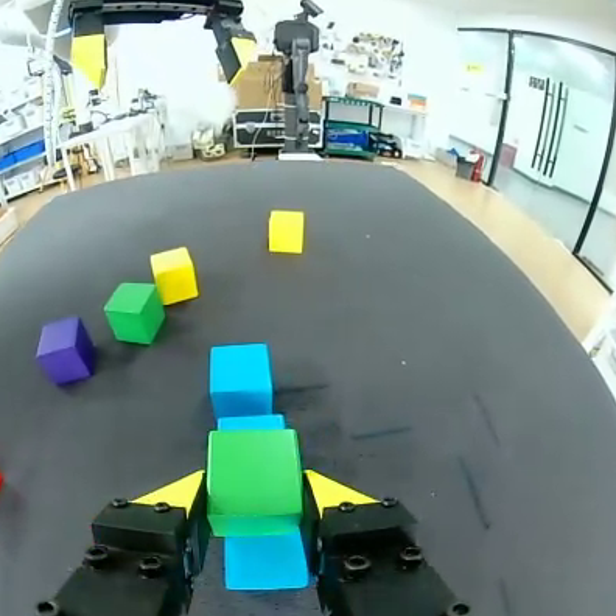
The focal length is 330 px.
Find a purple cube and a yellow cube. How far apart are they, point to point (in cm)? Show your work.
Purple cube: at (64, 352), depth: about 17.7 cm
Yellow cube: at (171, 266), depth: about 23.0 cm
Gap across the image: about 8.4 cm
Depth gap = 23.0 - 17.7 = 5.3 cm
Total distance = sqrt(gap across the image^2 + depth gap^2) = sqrt(8.4^2 + 5.3^2) = 9.9 cm
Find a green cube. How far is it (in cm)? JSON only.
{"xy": [134, 311], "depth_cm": 19.6}
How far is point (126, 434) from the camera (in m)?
0.170
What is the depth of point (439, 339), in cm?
21.8
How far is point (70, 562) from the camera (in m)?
0.118
